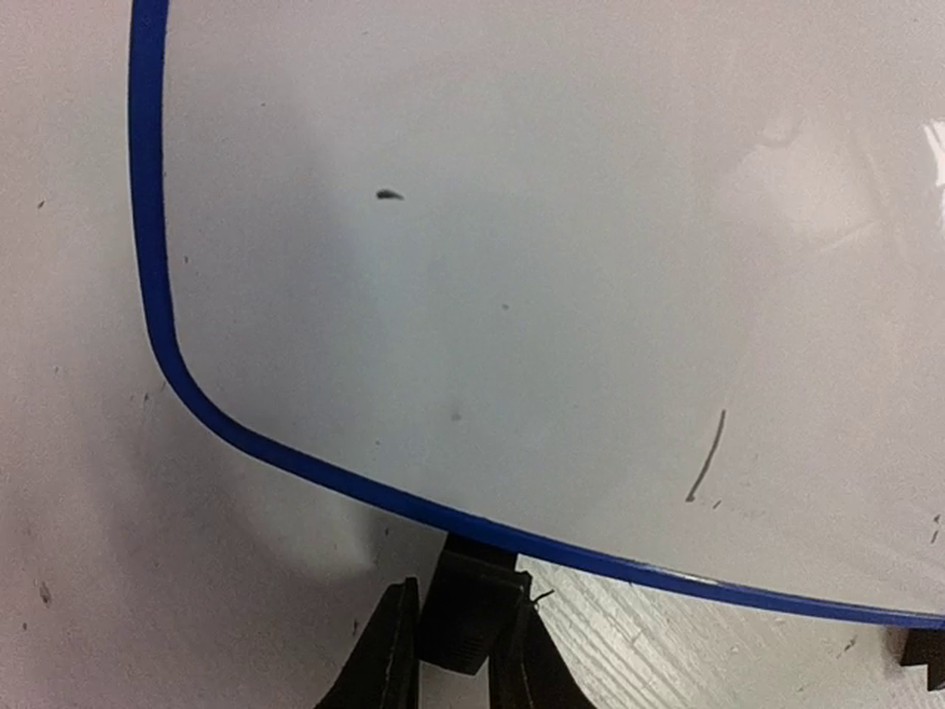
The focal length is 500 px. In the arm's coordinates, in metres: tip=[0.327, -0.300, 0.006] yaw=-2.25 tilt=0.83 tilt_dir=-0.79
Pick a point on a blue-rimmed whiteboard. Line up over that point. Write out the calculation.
Blue-rimmed whiteboard: at (566, 281)
Where the gripper would land: (458, 596)
Error right in the picture: about 0.028 m
Error up in the picture: about 0.075 m
Picture right, in the arm's axes = (cos(yaw), sin(yaw)) = (cos(-2.25), sin(-2.25)) = (-0.628, -0.778)
Picture up, in the arm's axes = (-sin(yaw), cos(yaw)) = (0.778, -0.628)
Move = error right * picture right + error up * picture up = 0.028 * (-0.628, -0.778) + 0.075 * (0.778, -0.628) = (0.041, -0.069) m
Goal = tip + move = (0.327, -0.300) + (0.041, -0.069) = (0.368, -0.369) m
Distance to move = sqrt(0.041^2 + (-0.069)^2) = 0.080 m
Lined up before moving (within 0.02 m)? 0.080 >= 0.02, so no
